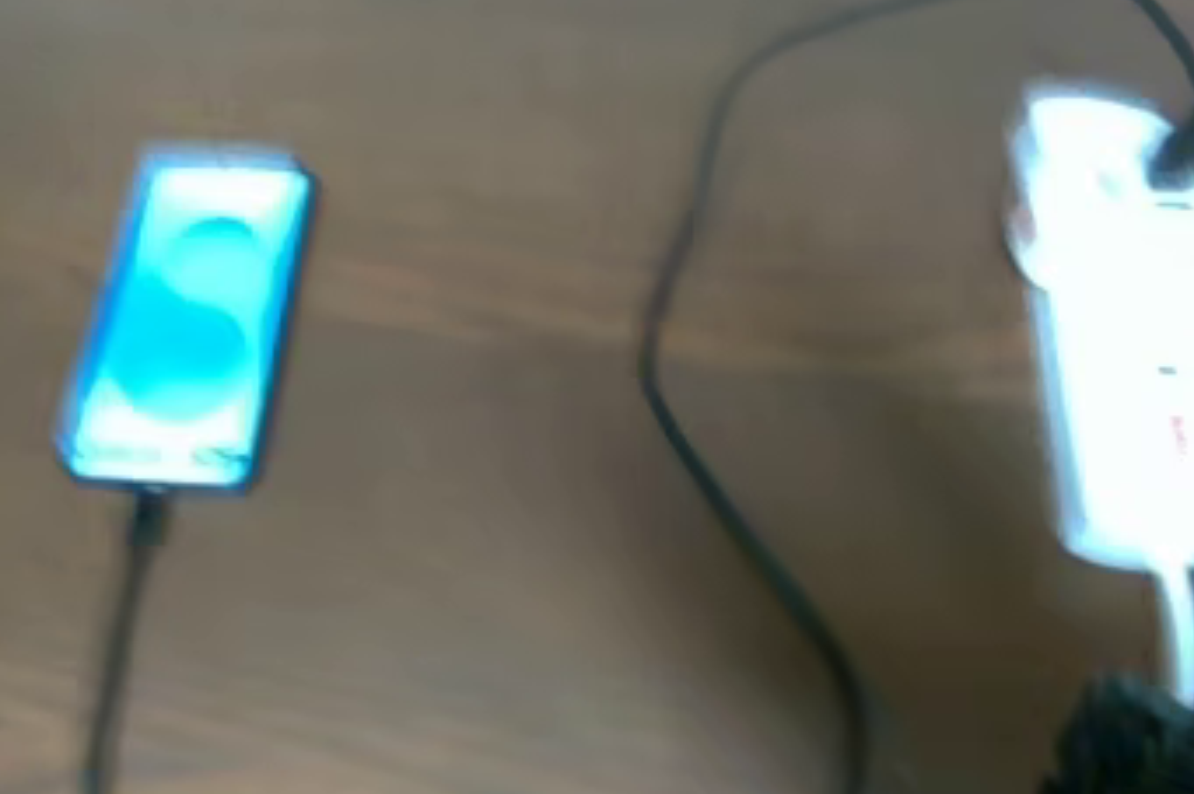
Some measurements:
Would the white adapter have to shift right in the image to move horizontally toward the phone?
Options: no | yes
Answer: no
With the origin at the white adapter and x increasing to the left in the image, is the phone's x coordinate positive or negative?
Options: positive | negative
Answer: positive
Which of the phone or the white adapter has the larger y coordinate if y increases upward in the image?
Options: the phone | the white adapter
Answer: the white adapter
